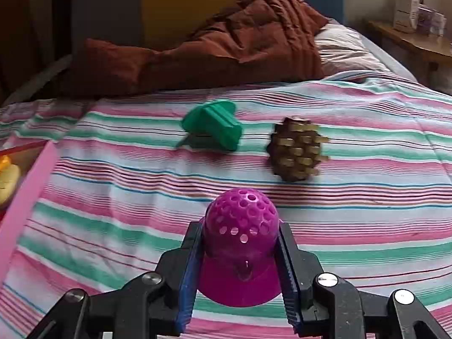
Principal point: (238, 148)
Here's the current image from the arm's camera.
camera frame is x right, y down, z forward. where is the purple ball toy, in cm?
(0.0, 4.6, 9.9)

